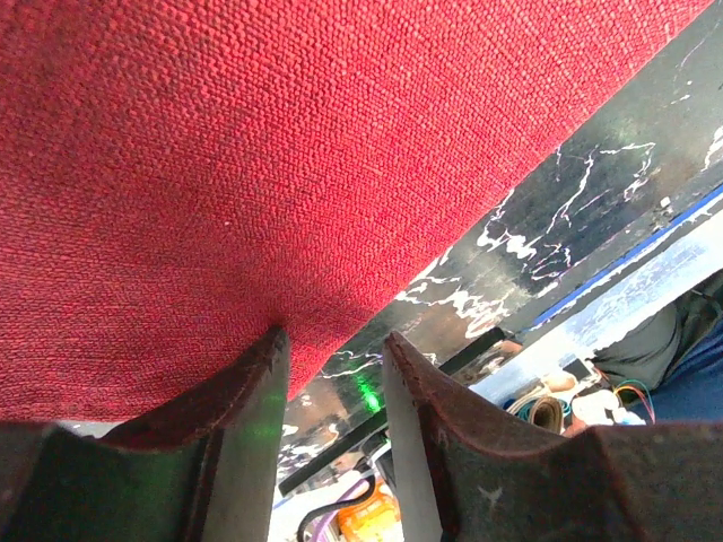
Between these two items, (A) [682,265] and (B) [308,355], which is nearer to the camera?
(B) [308,355]

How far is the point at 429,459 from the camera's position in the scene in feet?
0.235

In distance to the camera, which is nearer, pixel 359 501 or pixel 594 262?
pixel 594 262

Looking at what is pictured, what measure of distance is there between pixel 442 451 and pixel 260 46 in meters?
0.063

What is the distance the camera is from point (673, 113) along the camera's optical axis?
0.174 meters

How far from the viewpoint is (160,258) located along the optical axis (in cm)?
9.4

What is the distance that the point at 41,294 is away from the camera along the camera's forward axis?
8.8 cm

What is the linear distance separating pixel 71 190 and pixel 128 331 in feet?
0.143

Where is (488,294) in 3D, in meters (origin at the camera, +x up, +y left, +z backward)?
(-0.011, -0.059, -0.230)

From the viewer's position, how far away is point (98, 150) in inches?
2.79

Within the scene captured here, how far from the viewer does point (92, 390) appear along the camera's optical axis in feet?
0.397

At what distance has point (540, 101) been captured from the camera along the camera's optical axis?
11.3cm

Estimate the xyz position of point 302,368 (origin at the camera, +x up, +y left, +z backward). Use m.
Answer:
(-0.034, 0.021, -0.171)

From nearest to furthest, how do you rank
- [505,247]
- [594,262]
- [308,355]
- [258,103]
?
1. [258,103]
2. [308,355]
3. [505,247]
4. [594,262]

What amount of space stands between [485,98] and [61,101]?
0.078m

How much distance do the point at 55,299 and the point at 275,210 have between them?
4.5 centimetres

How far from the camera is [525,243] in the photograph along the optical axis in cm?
20.1
